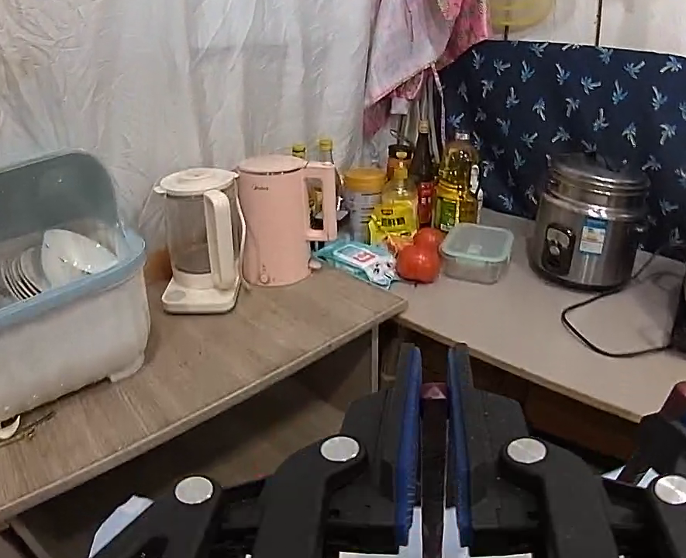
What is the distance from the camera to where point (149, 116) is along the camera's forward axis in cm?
80.1

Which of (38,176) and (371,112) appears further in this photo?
(371,112)

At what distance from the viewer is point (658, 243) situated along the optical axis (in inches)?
41.44

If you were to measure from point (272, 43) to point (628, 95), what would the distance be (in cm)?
85.6

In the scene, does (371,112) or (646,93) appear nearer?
(646,93)

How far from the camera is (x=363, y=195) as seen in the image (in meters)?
1.10

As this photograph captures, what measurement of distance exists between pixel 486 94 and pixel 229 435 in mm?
1129

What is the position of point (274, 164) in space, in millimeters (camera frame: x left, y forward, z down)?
(134, 886, -213)

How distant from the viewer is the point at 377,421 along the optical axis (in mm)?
96

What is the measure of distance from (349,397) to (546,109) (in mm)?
892

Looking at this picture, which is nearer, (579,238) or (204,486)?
(204,486)

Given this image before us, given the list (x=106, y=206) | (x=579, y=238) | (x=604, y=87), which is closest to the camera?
(x=106, y=206)

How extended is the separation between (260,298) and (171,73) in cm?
45.2

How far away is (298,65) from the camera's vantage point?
3.366ft

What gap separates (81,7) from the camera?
0.62 meters

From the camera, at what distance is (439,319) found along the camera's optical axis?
87.4cm

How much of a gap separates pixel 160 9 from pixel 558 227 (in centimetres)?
89.1

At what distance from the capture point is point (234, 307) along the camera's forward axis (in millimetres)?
866

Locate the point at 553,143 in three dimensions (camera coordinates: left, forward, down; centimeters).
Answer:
(-56.0, 115.5, -36.1)

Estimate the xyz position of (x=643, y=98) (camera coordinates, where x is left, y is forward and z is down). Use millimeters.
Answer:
(-707, 915, -426)

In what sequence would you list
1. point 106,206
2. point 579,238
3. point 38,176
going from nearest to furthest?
1. point 38,176
2. point 106,206
3. point 579,238

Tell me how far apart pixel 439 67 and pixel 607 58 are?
0.49m

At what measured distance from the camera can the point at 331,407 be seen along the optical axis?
1125mm
